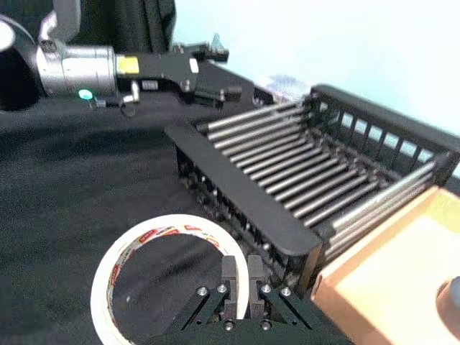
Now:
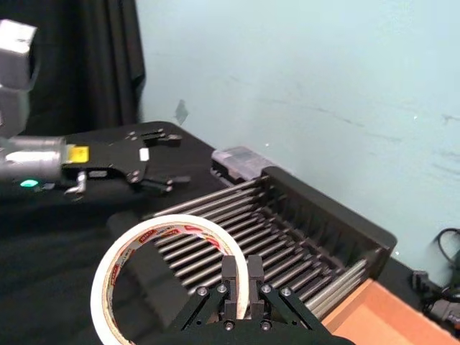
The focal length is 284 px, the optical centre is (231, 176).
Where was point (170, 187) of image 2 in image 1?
[223, 97]
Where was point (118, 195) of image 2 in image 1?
[163, 124]
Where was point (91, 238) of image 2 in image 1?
[143, 159]
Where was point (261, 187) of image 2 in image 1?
[310, 106]
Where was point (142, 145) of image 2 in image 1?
[191, 57]
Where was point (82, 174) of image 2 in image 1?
[135, 84]
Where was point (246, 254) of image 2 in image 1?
[298, 170]
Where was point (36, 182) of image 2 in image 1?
[92, 95]
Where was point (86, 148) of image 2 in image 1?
[135, 59]
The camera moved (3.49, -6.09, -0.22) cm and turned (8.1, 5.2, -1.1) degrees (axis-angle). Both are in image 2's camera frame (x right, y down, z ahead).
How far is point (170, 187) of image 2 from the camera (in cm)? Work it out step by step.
In image 1: (223, 97)
Lens distortion: small
Without the rotation = (223, 97) rotated by (-8.1, -5.2, 1.1) degrees = (199, 138)
Parallax in y = 138 − 187 = -49 px
Pixels from centre = 138 − 176 = -38 px
Depth = (focal length × move down − pixels from centre × move ahead) ÷ parallax = (284 × (-6.09) − (-38) × (-0.22)) ÷ (-49) = (-1729.56 − 8.36) ÷ (-49) = -1737.92 ÷ (-49) = 35.5 cm
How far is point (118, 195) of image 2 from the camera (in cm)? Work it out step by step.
In image 1: (163, 124)
Lens distortion: small
Without the rotation = (163, 124) rotated by (-8.1, -5.2, 1.1) degrees = (137, 162)
Parallax in y = 162 − 195 = -33 px
Pixels from centre = 162 − 176 = -14 px
Depth = (focal length × move down − pixels from centre × move ahead) ÷ parallax = (284 × (-6.09) − (-14) × (-0.22)) ÷ (-33) = (-1729.56 − 3.08) ÷ (-33) = -1732.64 ÷ (-33) = 52.5 cm
